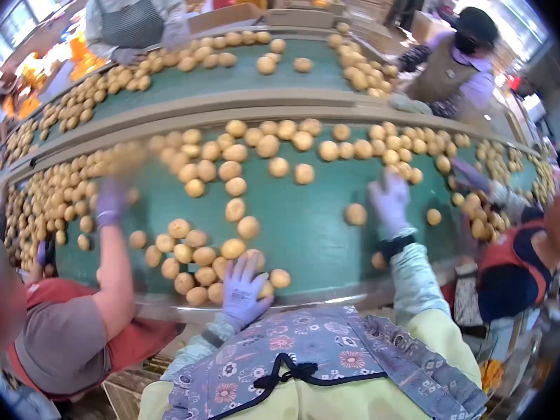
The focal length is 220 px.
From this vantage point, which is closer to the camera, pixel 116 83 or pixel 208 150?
pixel 208 150

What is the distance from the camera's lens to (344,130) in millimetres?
615

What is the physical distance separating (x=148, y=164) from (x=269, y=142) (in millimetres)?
382

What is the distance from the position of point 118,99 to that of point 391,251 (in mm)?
1156

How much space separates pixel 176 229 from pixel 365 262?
0.52 m

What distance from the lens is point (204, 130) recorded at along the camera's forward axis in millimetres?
594

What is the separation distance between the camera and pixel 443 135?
0.68 meters

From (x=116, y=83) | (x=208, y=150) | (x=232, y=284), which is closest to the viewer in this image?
(x=232, y=284)

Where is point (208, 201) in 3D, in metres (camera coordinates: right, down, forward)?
(-0.205, -0.024, 0.598)

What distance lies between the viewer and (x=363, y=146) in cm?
60.4

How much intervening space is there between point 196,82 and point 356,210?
2.383ft

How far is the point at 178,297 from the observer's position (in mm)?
559

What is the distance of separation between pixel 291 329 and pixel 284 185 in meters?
0.41

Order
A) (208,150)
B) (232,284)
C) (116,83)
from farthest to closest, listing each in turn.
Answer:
1. (116,83)
2. (208,150)
3. (232,284)

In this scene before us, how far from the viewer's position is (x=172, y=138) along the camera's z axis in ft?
1.92

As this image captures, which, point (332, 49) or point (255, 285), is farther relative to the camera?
point (332, 49)

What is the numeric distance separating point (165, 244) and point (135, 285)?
6.82 inches

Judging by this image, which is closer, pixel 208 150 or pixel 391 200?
pixel 391 200

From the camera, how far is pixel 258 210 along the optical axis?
1.949 feet

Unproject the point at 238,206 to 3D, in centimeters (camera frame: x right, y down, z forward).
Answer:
(-10.7, -0.8, 54.3)

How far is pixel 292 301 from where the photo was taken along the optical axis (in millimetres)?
528

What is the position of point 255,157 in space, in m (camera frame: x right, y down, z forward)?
(-0.069, -0.148, 0.591)

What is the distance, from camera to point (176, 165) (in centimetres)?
57.9
